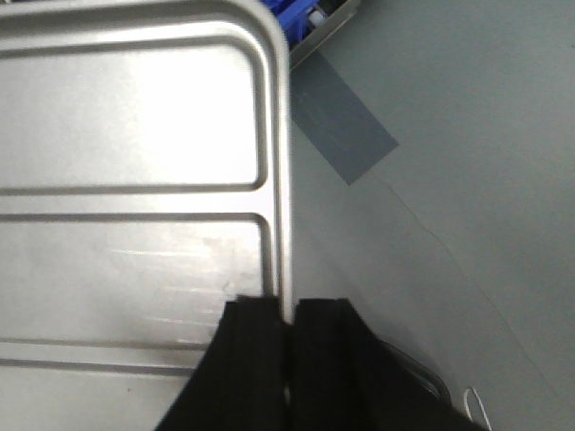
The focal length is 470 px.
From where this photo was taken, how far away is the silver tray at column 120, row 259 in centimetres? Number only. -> 12.9
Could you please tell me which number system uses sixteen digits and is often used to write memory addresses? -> Hexadecimal
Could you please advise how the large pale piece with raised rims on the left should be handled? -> Hold it firmly by a raised rim and move it slowly so that it doesn't knock into anything nearby.
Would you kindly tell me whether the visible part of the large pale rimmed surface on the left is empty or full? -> It looks empty.
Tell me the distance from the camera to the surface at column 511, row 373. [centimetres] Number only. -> 96.0
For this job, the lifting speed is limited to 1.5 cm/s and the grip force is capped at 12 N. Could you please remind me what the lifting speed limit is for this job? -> The lifting speed is limited to 1.5 cm/s.
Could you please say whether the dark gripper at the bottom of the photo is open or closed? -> The gripper appears to be closed.
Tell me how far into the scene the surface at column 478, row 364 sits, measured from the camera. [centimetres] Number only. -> 98.9
